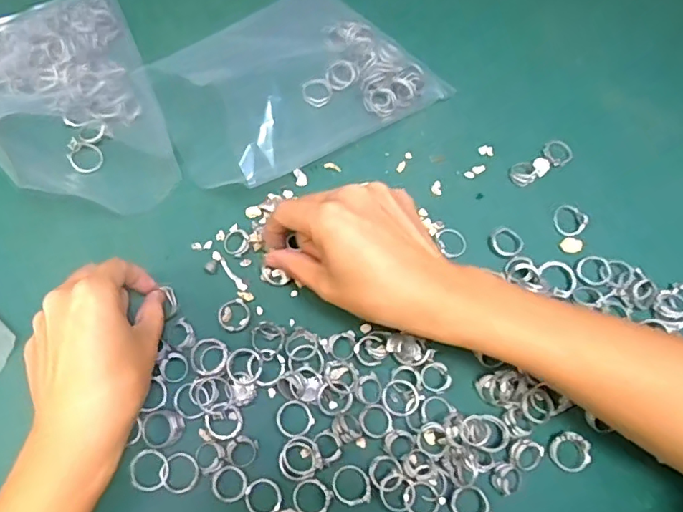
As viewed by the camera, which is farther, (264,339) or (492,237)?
(492,237)

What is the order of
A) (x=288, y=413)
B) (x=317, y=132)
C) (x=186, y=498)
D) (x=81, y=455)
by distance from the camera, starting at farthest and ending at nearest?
(x=317, y=132)
(x=288, y=413)
(x=186, y=498)
(x=81, y=455)

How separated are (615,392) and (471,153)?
0.197 m

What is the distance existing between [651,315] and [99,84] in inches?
16.27

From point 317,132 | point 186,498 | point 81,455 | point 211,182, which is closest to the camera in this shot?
point 81,455

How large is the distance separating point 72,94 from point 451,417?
1.109 ft

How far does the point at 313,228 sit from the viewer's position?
0.293 m

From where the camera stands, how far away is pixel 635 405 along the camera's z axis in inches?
11.35

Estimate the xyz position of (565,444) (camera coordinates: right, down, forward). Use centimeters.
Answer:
(13.0, 11.4, 34.4)

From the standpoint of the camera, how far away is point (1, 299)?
1.015ft

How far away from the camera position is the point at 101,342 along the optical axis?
25.0cm

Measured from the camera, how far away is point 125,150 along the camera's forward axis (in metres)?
0.365

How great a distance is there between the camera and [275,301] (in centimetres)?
34.8

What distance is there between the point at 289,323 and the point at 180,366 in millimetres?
74

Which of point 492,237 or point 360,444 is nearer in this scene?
point 360,444

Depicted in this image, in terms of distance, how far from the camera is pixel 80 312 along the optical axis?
0.817ft

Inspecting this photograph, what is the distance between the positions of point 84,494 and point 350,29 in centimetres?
36.8

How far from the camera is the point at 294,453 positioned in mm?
315

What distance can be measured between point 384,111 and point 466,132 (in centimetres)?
6.7

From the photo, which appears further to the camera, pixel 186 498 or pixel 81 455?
pixel 186 498

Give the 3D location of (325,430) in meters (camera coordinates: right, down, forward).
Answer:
(-0.012, 0.105, 0.320)

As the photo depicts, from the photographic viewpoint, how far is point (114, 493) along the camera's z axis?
28.3 cm

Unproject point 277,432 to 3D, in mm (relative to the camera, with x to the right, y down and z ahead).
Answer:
(-40, 107, 317)
